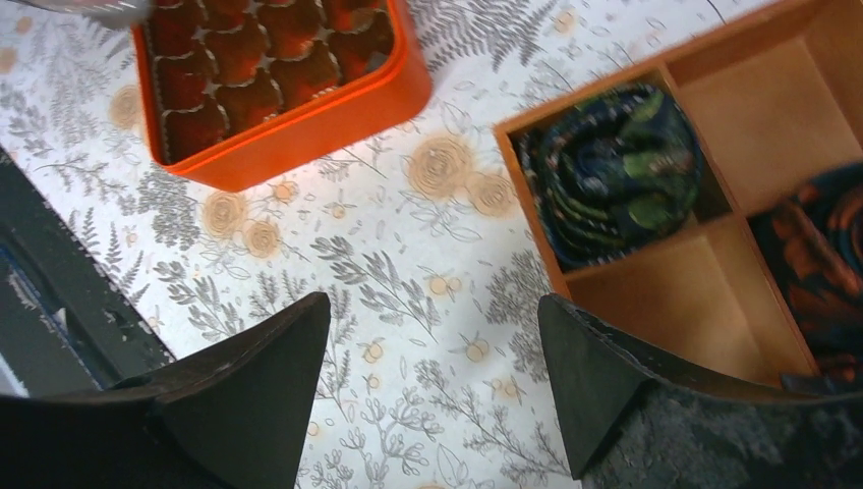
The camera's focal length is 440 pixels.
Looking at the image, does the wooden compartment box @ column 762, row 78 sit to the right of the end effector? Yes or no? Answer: yes
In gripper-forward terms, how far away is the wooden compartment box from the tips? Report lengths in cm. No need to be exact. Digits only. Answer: 15
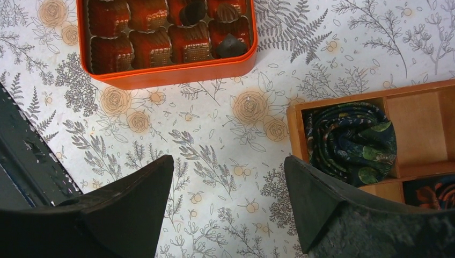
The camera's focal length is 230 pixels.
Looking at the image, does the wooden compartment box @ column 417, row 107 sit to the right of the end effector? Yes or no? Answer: yes
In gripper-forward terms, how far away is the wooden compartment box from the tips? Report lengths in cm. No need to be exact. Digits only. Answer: 11
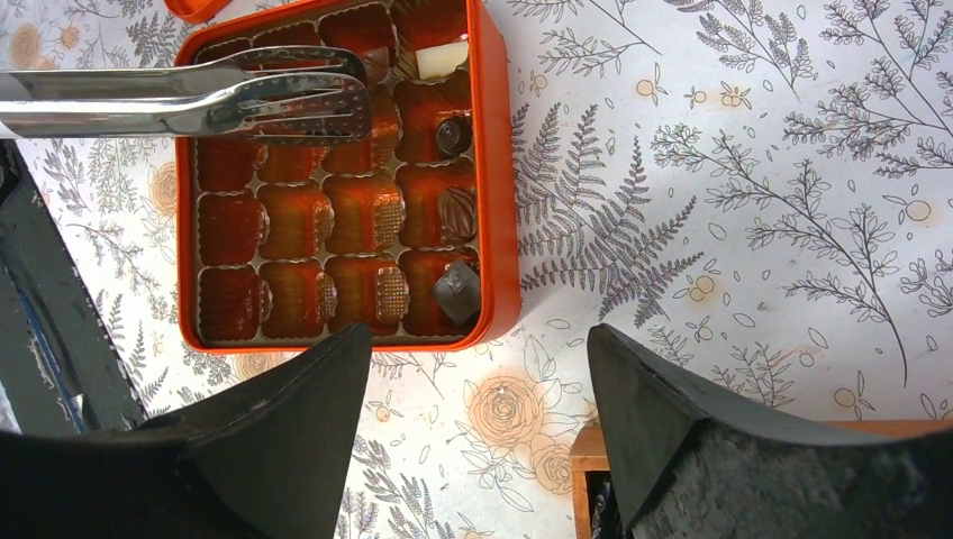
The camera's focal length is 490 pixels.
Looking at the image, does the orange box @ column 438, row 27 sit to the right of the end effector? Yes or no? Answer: no
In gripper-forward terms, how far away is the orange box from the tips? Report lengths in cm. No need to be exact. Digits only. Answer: 19
